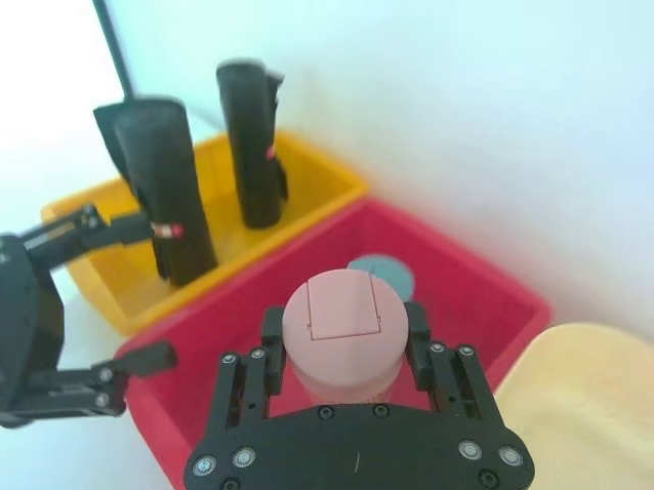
**Question:** Please compare the spot at pixel (x=421, y=465) and the spot at pixel (x=28, y=266) and say which is nearer to the camera.
**Answer:** The spot at pixel (x=421, y=465).

**Question:** depth from camera for the spot at pixel (x=392, y=245)
[inches]
**Answer:** 13.8 in.

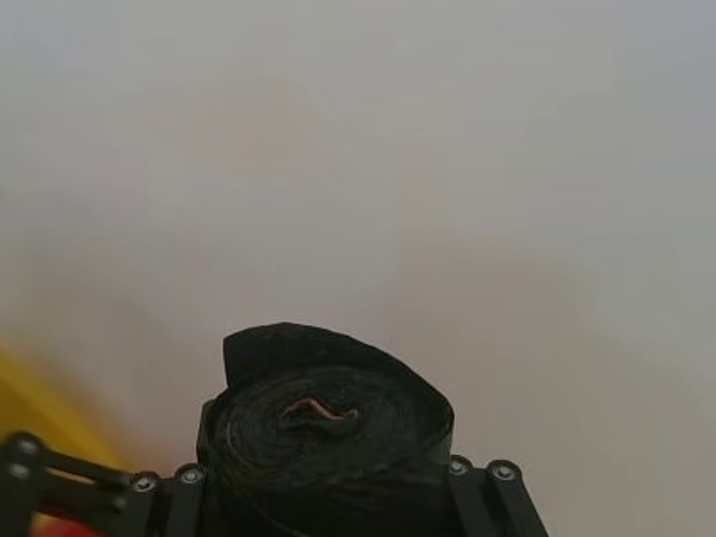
**Question:** Please compare the spot at pixel (x=10, y=264) and the spot at pixel (x=342, y=183) and say which is nearer to the camera.
**Answer:** The spot at pixel (x=342, y=183).

**Question:** depth from camera for the spot at pixel (x=520, y=86)
[inches]
**Answer:** 8.9 in.

